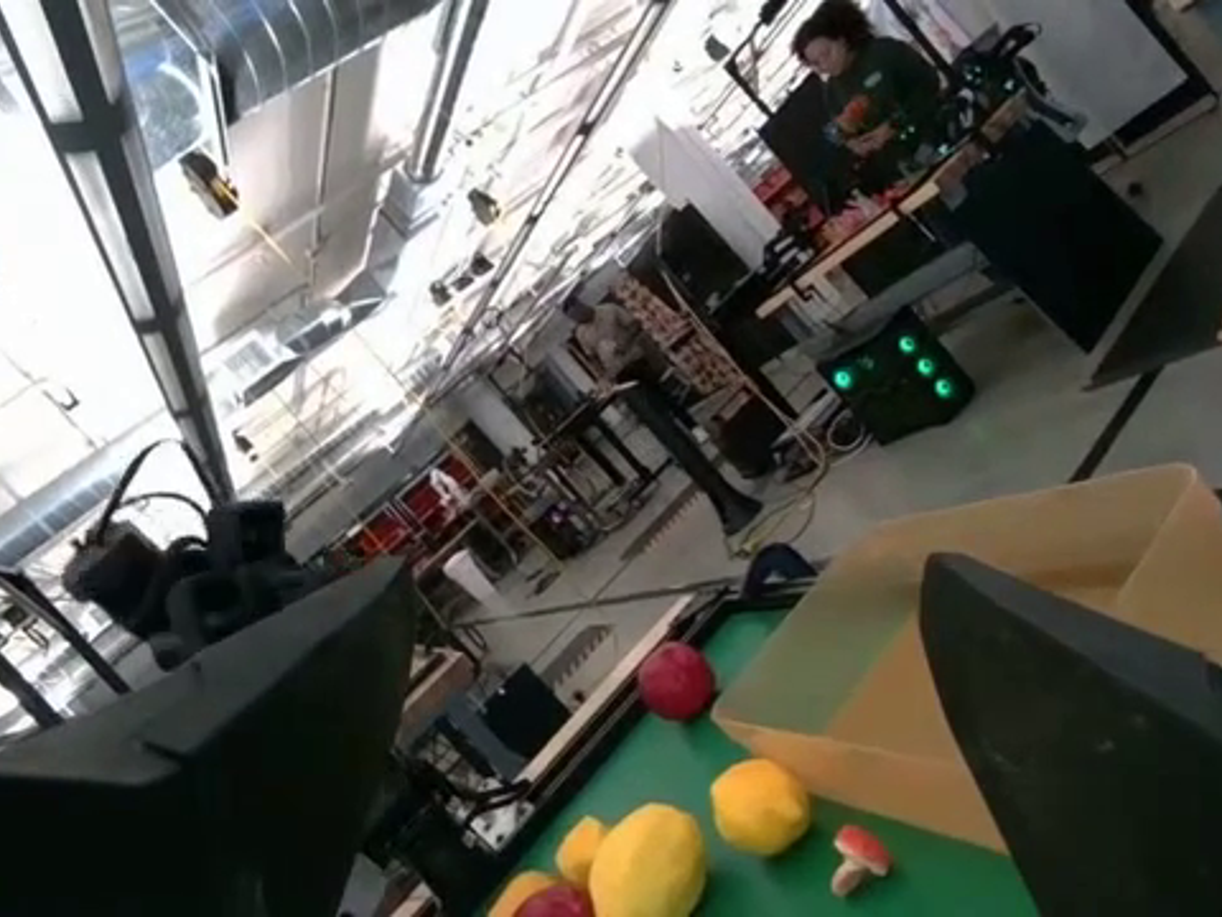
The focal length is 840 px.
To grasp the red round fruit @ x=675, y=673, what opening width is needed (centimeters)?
around 6.4 centimetres
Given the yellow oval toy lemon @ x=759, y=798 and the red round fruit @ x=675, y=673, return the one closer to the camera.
the yellow oval toy lemon
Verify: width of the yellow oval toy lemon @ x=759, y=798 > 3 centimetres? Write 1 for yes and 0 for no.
1
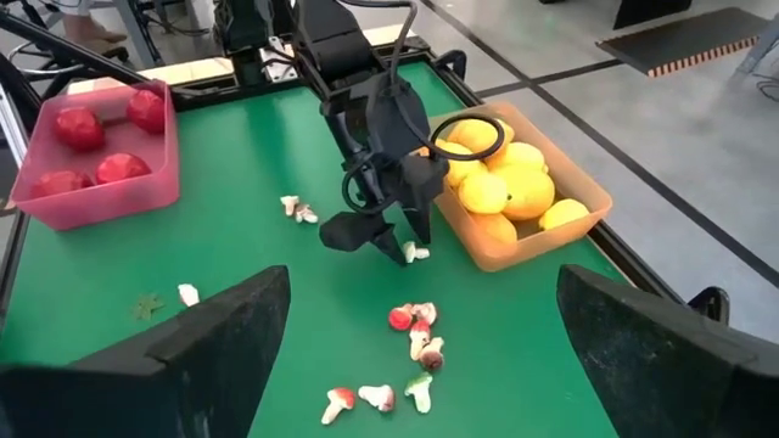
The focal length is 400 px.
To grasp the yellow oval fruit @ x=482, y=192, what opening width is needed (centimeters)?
around 5.8 centimetres
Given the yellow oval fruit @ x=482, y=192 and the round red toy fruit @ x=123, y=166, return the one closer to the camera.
the yellow oval fruit
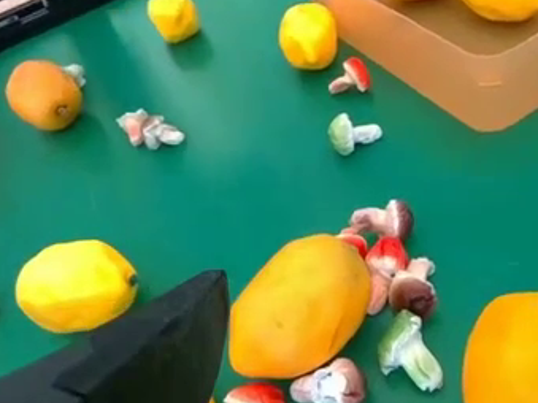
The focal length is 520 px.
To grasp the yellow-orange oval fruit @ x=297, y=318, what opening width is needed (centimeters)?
around 5.3 centimetres
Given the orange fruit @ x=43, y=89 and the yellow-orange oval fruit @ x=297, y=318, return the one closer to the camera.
the yellow-orange oval fruit
